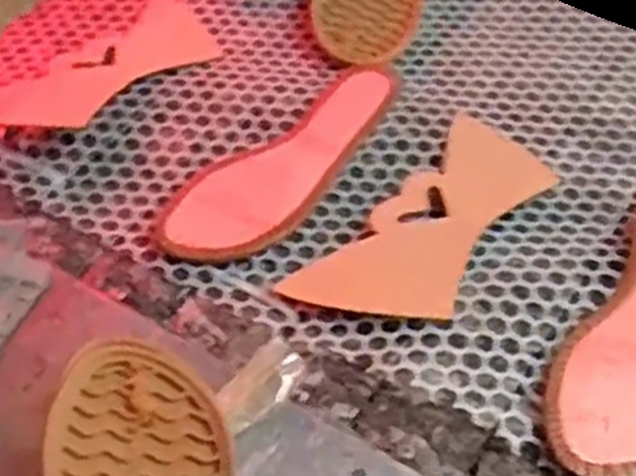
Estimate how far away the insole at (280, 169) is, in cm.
62.1
